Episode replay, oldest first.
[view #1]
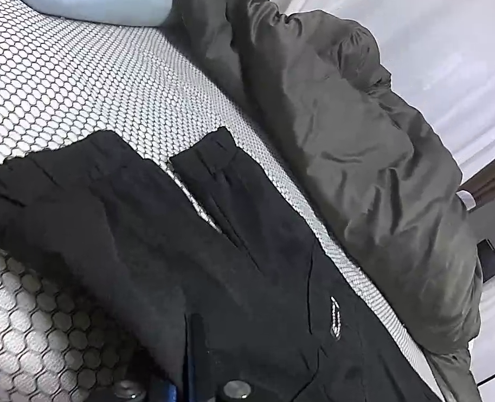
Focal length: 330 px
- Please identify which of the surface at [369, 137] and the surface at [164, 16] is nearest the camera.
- Looks like the surface at [164, 16].
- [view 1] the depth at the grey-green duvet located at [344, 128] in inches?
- 25.9 inches.
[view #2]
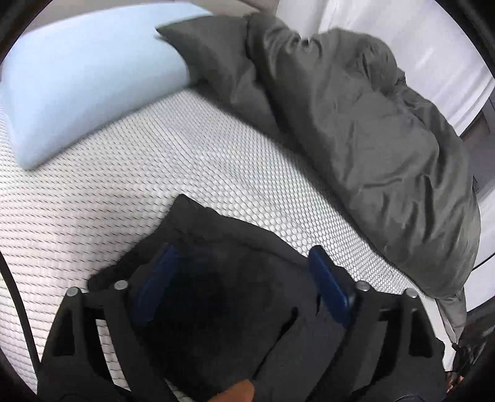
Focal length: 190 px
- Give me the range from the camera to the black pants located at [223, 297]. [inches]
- Around 6.5 inches.
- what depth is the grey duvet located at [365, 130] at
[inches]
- Around 11.3 inches.
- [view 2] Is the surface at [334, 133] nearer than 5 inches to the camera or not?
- no
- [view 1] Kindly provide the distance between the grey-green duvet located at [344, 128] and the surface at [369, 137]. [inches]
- Somewhere around 2.9 inches.
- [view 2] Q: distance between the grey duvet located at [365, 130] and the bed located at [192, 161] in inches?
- Straight line: 12.3 inches.
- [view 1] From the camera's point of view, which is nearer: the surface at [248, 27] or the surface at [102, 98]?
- The surface at [102, 98], it seems.
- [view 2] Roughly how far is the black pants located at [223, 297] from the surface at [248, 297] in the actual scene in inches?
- I'd say 1.1 inches.
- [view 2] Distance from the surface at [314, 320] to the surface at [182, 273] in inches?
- Just about 6.5 inches.
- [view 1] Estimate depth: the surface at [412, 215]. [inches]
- I'd estimate 26.0 inches.
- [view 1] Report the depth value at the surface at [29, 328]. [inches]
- It's roughly 4.1 inches from the lens.
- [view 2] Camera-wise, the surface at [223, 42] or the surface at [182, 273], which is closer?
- The surface at [182, 273] is in front.
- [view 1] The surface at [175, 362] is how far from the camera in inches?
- About 3.5 inches.
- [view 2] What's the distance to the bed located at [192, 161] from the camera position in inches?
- Somewhere near 10.5 inches.
